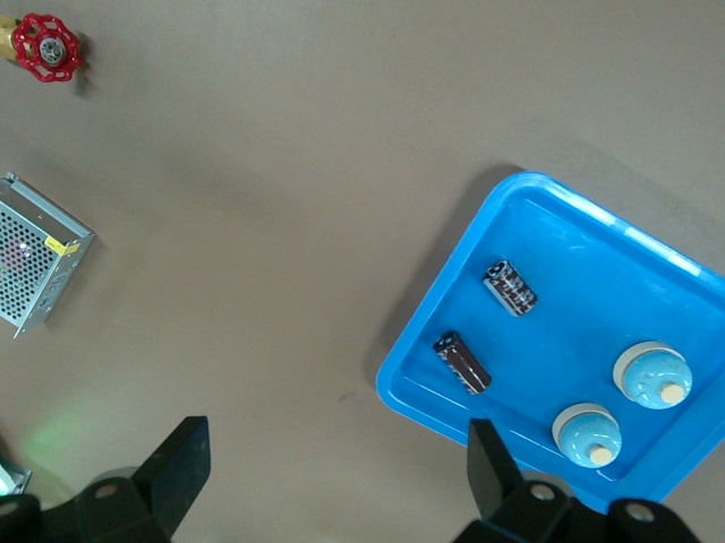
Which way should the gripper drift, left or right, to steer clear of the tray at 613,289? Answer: left
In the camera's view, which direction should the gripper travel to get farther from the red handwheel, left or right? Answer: right
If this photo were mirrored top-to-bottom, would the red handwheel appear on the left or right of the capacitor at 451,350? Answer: left
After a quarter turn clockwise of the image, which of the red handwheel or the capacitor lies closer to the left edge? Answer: the capacitor
